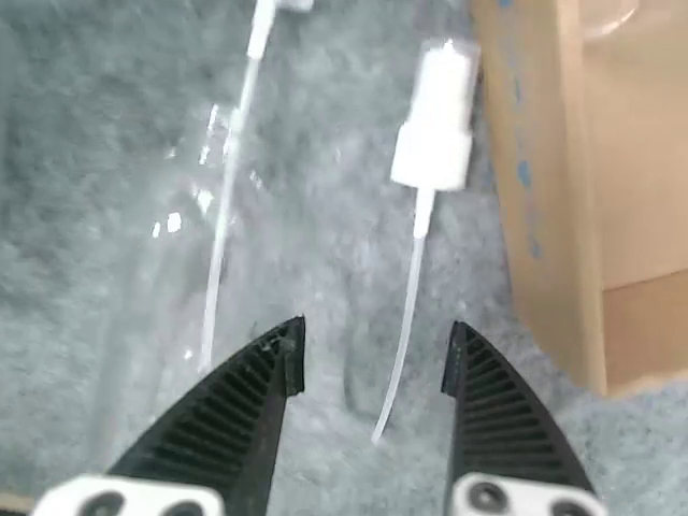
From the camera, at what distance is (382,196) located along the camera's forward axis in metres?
0.165

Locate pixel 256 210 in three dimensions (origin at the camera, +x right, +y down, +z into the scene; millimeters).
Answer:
(-33, -16, 163)

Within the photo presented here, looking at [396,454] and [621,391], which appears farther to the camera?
[396,454]

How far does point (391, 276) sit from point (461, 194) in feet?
0.125

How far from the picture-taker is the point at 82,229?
15.9 centimetres

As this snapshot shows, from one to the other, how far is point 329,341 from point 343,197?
5.4 centimetres

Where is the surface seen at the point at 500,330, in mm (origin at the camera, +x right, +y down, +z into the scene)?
(56, 27, 186)

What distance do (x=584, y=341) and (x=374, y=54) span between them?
10.4 cm

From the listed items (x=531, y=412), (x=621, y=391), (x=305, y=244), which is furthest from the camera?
(x=305, y=244)

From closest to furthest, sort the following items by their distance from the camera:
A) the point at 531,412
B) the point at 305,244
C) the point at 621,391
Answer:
1. the point at 531,412
2. the point at 621,391
3. the point at 305,244

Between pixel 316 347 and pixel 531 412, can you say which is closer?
pixel 531 412

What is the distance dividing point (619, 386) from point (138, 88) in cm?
16.5

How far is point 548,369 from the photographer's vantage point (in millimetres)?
193

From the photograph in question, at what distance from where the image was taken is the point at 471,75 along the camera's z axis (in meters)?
0.143

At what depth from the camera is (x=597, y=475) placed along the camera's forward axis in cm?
21.3

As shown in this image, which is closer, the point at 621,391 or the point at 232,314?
the point at 621,391

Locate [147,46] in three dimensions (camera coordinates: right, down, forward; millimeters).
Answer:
(-62, -63, 145)

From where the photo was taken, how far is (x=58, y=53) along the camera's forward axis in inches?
5.62

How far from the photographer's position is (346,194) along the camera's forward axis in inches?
6.45

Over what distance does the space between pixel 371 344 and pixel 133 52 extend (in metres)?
0.124

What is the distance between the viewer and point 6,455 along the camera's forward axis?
182 millimetres

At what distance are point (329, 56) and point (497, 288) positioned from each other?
100 millimetres

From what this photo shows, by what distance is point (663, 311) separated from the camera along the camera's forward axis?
165 mm
